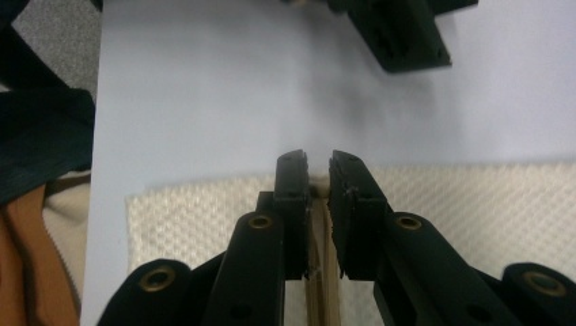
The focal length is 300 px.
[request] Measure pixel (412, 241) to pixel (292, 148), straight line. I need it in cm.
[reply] 8.4 cm
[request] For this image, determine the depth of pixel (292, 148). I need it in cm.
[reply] 13.8 cm
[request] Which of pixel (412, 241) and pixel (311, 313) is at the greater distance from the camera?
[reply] pixel (311, 313)
